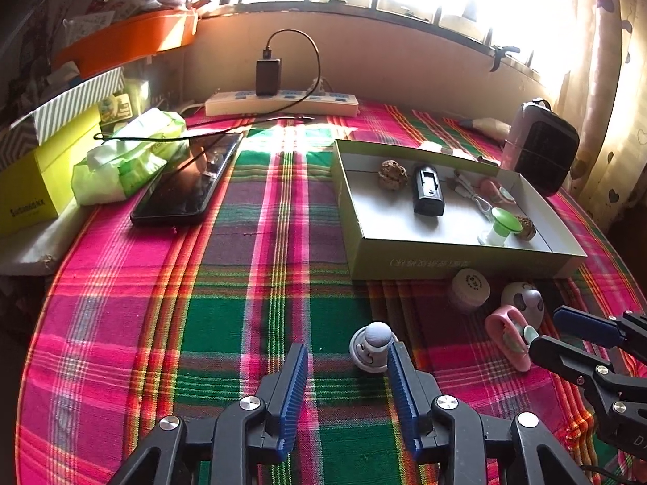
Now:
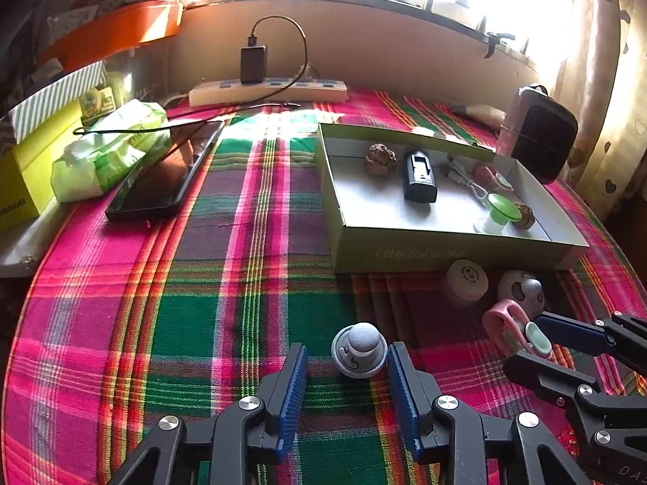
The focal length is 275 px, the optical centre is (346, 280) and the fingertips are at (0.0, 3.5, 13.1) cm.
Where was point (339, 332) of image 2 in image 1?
[357, 331]
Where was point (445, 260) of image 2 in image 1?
[451, 269]
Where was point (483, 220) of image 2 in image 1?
[486, 232]
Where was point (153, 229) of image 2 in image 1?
[179, 235]
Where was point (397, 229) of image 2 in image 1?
[408, 240]
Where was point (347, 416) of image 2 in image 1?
[363, 406]
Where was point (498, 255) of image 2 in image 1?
[500, 265]
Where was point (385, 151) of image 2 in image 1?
[396, 167]
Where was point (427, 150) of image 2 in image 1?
[435, 165]
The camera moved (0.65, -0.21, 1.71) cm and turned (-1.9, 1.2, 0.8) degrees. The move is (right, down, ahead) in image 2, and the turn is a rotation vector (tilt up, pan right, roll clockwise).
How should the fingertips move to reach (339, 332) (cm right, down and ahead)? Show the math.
Same point in image 1: (357, 331)
Lens distortion: small
Corrected for the turn = (357, 331) rotated by (1.9, -1.2, -0.8) degrees = (352, 321)
Parallax in x = 352 − 339 = 13 px
Pixels from centre = 352 − 346 = 6 px
Depth = (focal length × move right − pixels from centre × move ahead) / parallax = (275 × 0.65 − 6 × 1.71) / 13 = (178.75 − 10.26) / 13 = 168.49 / 13 = 13.0 cm
Right of the camera = (x − centre x) × depth / focal length = (339 − 346) × 13.0 / 275 = -0.3 cm
Down from the camera = (y − centre y) × depth / focal length = (332 − 280) × 13.0 / 275 = 2.5 cm
Offset = (right, down, depth) − fingertips = (-0.3, 2.5, 13.0) − (0.0, 3.5, 13.1) = (-0.3, -1.0, -0.1) cm
Is that point where the fingertips would close? yes
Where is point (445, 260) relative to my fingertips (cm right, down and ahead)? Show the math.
Same point in image 1: (451, 269)
Lens distortion: small
Corrected for the turn = (451, 269) rotated by (1.9, -1.2, -0.8) degrees = (444, 259)
Parallax in x = 444 − 445 = -1 px, too small to triangulate
Depth by eye ≈ 16.2 cm
Right of the camera ≈ 6.1 cm
Down from the camera ≈ -1.2 cm
Offset = (right, down, depth) − fingertips = (6.1, -1.2, 16.2) − (0.0, 3.5, 13.1) = (6.1, -4.7, 3.1) cm
Is that point where the fingertips would close? no
